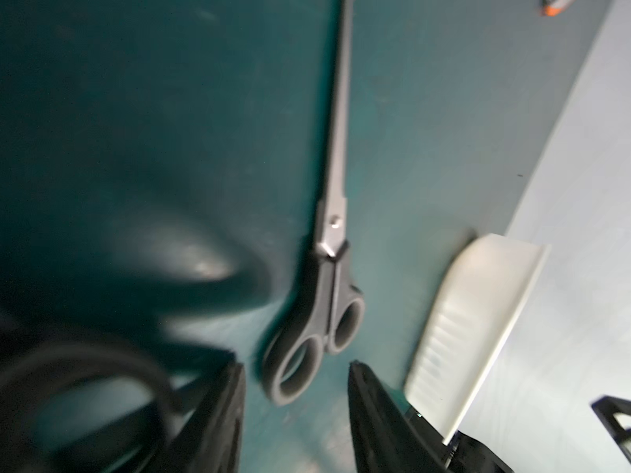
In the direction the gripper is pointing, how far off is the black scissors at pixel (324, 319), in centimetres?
Roughly 2.2 cm.
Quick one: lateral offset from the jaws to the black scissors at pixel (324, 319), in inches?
0.4 in right.
